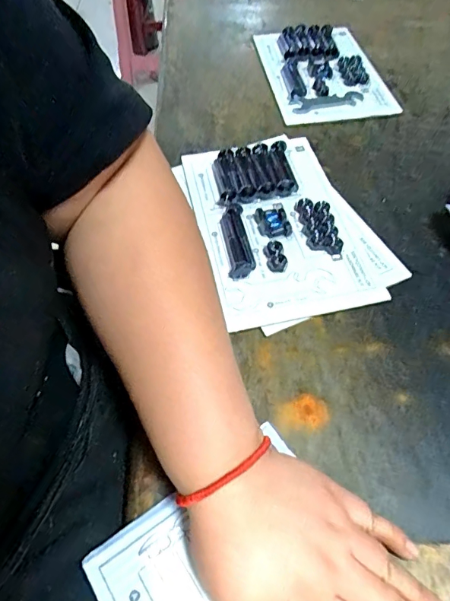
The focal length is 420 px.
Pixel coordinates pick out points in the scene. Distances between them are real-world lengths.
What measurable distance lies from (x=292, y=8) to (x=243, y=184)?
43.2 cm

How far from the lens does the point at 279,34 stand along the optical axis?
25.75 inches

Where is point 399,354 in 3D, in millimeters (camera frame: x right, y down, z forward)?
(144, 44, 351)

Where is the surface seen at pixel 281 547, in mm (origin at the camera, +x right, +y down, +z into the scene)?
(31, 136, 234)

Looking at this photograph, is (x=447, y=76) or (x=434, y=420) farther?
(x=447, y=76)

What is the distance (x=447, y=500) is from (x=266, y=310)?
0.628 ft

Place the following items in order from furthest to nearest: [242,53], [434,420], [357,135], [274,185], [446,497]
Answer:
[242,53] > [357,135] > [274,185] > [434,420] > [446,497]

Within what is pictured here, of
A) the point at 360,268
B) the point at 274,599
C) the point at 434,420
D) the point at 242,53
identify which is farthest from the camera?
the point at 242,53

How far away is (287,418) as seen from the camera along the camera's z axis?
32.2cm

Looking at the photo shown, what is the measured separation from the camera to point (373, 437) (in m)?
0.313

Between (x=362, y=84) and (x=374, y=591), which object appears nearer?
(x=374, y=591)

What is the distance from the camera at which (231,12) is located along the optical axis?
2.414ft

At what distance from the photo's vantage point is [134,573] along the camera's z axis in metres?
0.261

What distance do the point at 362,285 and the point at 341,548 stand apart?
21.9cm

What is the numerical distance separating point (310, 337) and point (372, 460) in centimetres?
10.6

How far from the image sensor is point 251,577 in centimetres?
22.9

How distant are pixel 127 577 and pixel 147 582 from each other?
0.49 inches

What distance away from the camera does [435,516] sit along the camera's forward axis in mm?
281

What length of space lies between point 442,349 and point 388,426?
0.281 ft

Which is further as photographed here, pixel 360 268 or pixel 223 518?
pixel 360 268

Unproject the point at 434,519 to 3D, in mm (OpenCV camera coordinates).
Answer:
(138, 145, 280)

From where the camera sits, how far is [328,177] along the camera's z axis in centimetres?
47.1

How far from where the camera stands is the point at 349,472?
0.982ft
